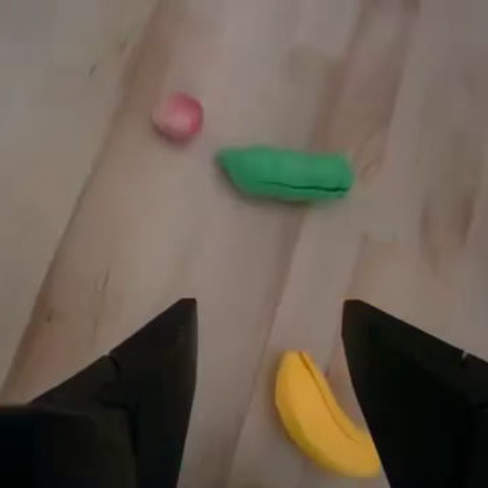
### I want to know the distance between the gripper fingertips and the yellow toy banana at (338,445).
7.2 in

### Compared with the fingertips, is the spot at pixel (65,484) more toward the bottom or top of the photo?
bottom

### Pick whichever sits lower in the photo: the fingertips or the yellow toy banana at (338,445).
the yellow toy banana at (338,445)

